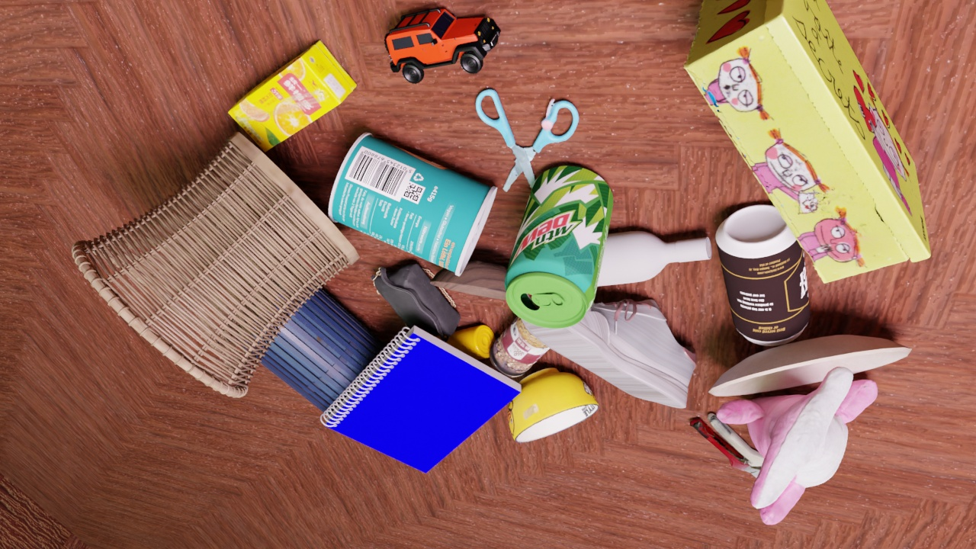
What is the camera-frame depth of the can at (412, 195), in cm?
72.3
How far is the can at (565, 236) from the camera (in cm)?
66.1
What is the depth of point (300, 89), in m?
0.695
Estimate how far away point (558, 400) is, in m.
0.872
